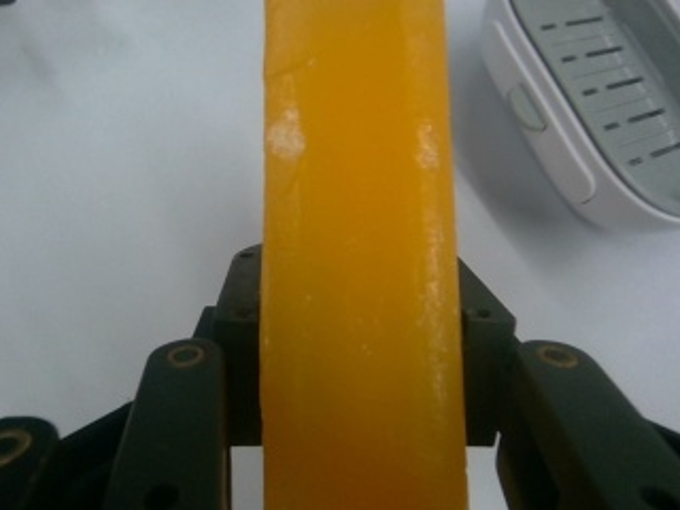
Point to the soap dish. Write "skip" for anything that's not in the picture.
<619, 107>

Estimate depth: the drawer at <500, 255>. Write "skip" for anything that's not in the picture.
skip

